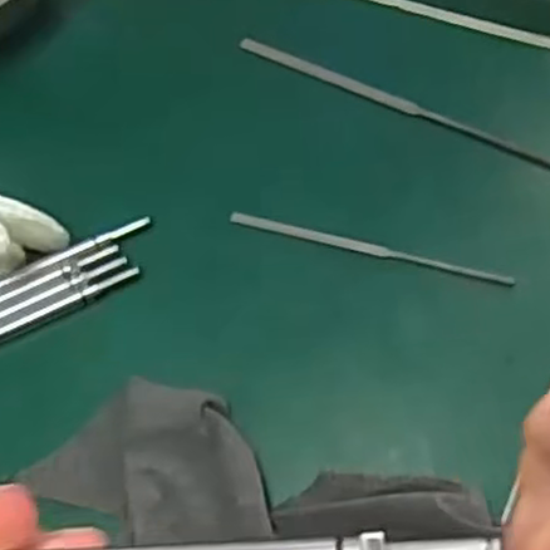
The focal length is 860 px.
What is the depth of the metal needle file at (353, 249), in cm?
40.4
